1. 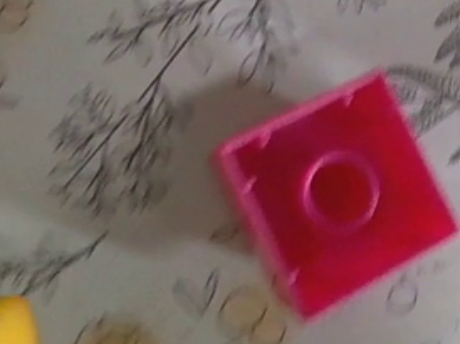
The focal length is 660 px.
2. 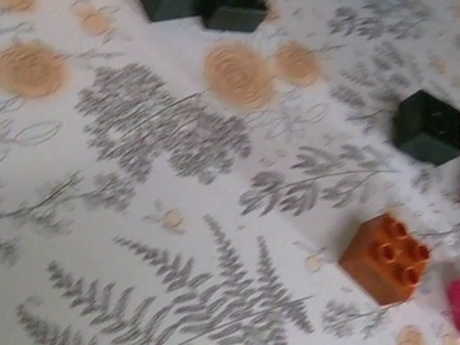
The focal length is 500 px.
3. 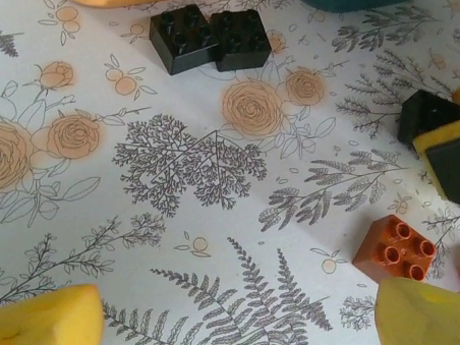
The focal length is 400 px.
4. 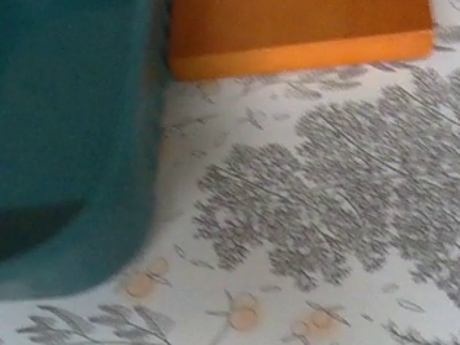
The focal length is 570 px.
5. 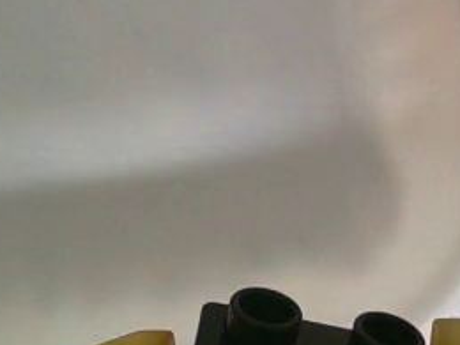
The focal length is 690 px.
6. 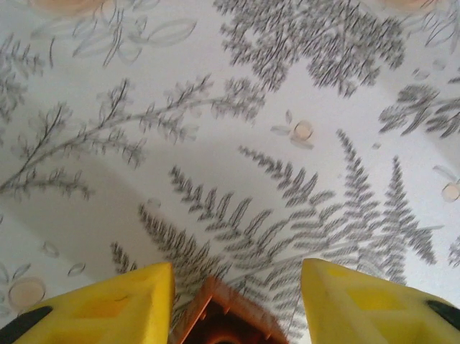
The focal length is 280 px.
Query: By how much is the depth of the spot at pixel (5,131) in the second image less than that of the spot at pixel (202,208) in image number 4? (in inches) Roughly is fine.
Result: 2 inches
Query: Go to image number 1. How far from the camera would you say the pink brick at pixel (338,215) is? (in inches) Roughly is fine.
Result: 4 inches
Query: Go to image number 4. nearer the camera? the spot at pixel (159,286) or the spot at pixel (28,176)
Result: The spot at pixel (159,286)
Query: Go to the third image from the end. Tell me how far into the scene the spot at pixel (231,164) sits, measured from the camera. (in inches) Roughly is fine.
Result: 10 inches
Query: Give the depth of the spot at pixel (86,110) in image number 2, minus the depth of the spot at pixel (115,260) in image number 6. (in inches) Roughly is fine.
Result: 4 inches
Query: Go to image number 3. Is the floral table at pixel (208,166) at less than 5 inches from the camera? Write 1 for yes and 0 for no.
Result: 0
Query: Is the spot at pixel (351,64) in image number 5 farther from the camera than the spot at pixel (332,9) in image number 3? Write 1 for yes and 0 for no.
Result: 0
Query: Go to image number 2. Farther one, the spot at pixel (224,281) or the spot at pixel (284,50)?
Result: The spot at pixel (284,50)
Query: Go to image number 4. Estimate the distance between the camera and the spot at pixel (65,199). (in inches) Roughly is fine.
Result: 10 inches
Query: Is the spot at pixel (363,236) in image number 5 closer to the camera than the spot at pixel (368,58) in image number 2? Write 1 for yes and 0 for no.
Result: 1
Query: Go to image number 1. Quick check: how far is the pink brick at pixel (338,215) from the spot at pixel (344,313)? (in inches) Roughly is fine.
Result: 1 inch
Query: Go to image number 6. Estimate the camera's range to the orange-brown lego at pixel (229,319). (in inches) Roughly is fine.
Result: 4 inches
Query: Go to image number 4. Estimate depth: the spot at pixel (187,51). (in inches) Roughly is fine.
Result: 11 inches
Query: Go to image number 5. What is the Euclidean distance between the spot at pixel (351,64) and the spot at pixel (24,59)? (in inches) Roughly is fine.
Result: 4 inches
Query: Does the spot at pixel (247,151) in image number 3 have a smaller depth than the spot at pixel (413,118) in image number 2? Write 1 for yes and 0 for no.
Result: 1
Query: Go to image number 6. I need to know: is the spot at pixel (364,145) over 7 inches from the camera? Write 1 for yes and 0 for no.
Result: 0
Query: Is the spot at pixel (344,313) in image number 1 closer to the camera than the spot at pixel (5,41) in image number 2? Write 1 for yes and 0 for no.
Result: 1
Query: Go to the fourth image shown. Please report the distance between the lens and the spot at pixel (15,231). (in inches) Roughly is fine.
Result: 10 inches
